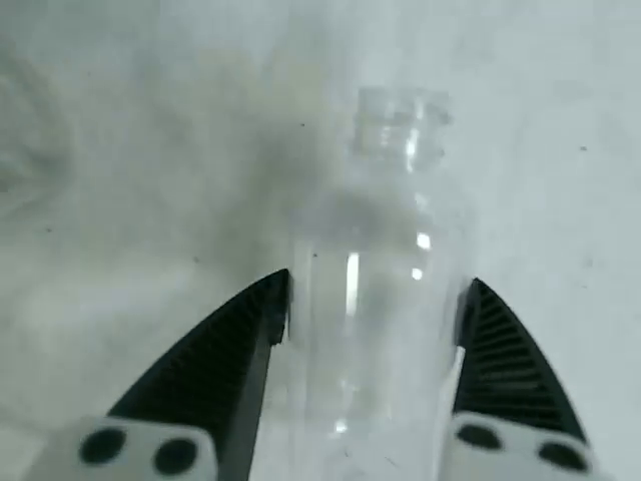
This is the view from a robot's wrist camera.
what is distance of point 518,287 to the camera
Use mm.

about 160mm

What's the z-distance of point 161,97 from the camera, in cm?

about 12.5cm

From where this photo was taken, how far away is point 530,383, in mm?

about 91mm

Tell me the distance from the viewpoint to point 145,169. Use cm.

about 13.0cm

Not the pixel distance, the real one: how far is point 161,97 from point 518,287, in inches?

about 5.1in

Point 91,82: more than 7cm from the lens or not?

yes

